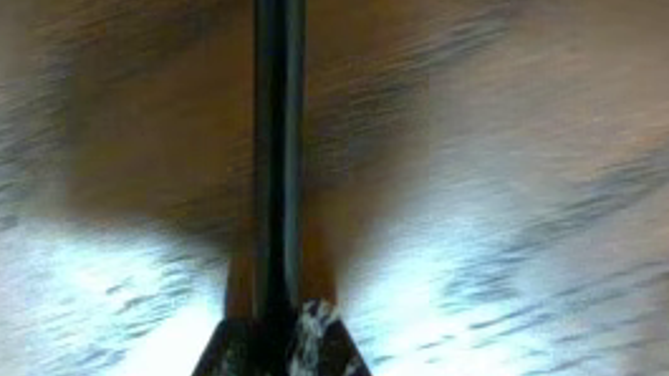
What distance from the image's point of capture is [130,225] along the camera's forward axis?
9.1 cm

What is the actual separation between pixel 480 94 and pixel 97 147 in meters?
0.041

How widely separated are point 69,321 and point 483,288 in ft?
0.159

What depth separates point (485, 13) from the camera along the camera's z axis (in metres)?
0.081

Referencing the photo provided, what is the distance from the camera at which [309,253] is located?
9.3 cm

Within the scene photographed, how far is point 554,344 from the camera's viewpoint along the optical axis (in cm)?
10.1

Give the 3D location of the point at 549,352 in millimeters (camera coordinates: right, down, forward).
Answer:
(25, 19, 101)

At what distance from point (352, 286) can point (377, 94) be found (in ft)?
0.078

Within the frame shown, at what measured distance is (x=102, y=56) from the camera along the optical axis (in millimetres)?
81

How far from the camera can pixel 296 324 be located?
0.095 m

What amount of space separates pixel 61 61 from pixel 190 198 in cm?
2.0

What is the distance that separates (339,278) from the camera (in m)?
0.095

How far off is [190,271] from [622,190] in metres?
0.048

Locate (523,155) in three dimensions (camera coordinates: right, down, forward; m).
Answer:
(0.020, -0.004, 0.089)

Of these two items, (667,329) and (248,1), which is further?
(667,329)

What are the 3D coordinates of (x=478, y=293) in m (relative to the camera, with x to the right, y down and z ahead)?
(0.016, 0.012, 0.097)

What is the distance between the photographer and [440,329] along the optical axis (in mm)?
99

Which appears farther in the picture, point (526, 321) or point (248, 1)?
point (526, 321)

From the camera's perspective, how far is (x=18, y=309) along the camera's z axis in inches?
3.77
